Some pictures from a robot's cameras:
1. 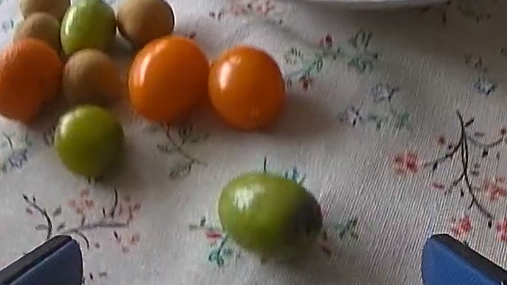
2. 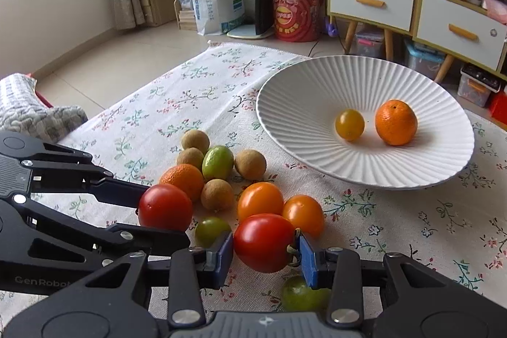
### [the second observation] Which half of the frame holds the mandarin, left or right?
Right

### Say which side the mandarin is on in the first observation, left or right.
Left

